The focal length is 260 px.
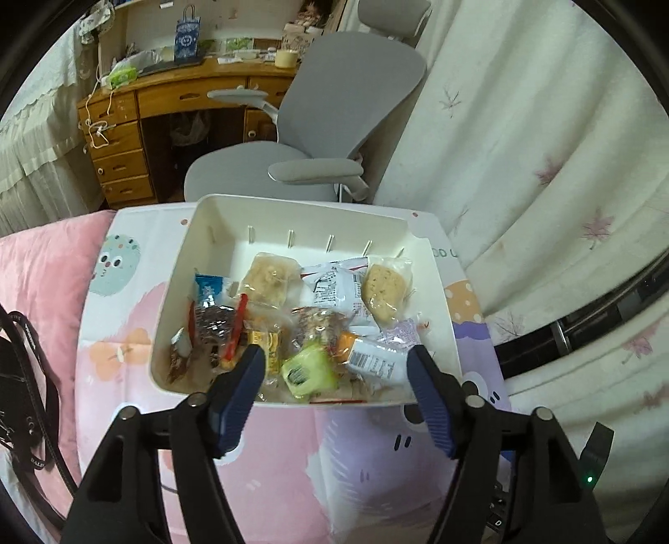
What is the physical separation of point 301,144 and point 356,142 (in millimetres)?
299

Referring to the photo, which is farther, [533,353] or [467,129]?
[533,353]

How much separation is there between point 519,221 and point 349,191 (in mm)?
461

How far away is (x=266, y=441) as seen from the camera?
24.2 centimetres

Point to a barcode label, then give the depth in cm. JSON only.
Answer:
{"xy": [376, 362], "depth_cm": 25.2}

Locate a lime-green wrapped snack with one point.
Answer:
(310, 370)

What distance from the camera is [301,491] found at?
21.9 cm

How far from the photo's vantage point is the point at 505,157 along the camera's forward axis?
1.094 feet

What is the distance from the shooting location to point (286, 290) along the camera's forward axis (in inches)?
12.32

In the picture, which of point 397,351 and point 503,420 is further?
point 397,351

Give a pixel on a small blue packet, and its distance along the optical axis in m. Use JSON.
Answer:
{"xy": [209, 288], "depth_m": 0.292}

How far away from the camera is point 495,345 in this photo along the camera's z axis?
1.276 feet

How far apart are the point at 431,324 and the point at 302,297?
174 millimetres

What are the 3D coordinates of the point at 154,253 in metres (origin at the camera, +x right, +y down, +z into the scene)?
(-0.273, -0.046, 0.323)

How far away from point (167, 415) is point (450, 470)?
14.15 inches

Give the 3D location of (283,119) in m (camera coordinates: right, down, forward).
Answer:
(-0.178, -0.586, 0.773)

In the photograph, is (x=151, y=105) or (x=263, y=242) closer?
(x=263, y=242)

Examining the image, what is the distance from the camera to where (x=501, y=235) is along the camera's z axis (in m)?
0.366

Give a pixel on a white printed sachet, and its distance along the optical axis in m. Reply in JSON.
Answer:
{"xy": [335, 283], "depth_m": 0.314}

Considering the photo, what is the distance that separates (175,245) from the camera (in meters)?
0.340

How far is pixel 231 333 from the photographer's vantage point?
240 millimetres
